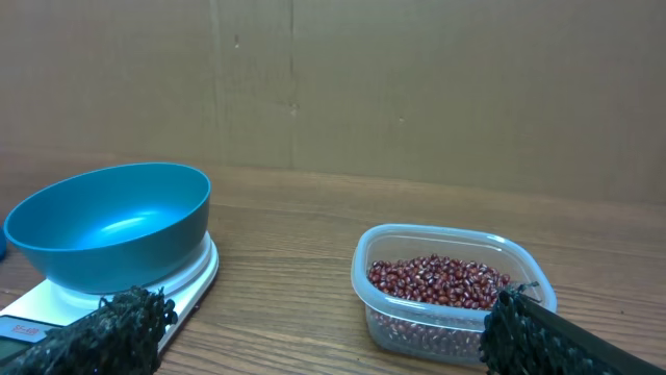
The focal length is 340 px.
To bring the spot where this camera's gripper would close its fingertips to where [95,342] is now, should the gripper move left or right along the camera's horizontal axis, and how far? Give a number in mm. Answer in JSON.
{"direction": "left", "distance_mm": 48}

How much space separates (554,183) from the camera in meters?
0.57

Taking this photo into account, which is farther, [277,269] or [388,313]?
[277,269]

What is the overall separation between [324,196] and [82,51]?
526mm

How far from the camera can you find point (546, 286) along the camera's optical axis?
0.26 meters

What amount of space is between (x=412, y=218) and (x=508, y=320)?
41.4 centimetres

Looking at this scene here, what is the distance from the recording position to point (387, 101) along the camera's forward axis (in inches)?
22.28

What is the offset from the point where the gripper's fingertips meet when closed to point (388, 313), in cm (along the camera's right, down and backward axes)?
(4.3, 5.9, -15.3)

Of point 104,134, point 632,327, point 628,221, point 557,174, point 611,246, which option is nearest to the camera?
point 632,327

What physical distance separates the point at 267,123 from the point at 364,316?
0.40 m

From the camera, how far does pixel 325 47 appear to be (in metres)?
0.55

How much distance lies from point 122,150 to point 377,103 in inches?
20.78

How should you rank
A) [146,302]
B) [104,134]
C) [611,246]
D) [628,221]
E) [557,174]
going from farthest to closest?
[104,134]
[557,174]
[628,221]
[611,246]
[146,302]

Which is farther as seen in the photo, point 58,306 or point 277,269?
point 277,269

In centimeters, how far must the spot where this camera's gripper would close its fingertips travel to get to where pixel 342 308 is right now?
25.6

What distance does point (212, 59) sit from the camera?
0.59 metres

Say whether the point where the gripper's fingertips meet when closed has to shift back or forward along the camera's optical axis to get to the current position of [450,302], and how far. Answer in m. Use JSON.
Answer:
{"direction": "forward", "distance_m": 0.181}

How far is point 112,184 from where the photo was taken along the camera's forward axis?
1.238 feet

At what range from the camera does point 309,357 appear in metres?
0.28

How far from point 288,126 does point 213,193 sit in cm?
17.6

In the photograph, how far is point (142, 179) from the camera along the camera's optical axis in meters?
0.39

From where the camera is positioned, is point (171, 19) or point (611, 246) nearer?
point (611, 246)

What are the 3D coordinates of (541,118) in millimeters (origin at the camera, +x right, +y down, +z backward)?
(337, -108, -535)

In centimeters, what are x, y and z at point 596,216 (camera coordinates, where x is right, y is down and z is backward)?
(40.9, 4.6, -51.2)

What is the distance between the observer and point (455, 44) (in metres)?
0.52

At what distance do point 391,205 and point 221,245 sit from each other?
259 mm

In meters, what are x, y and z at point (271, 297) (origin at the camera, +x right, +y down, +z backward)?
(-0.061, 0.114, -0.346)
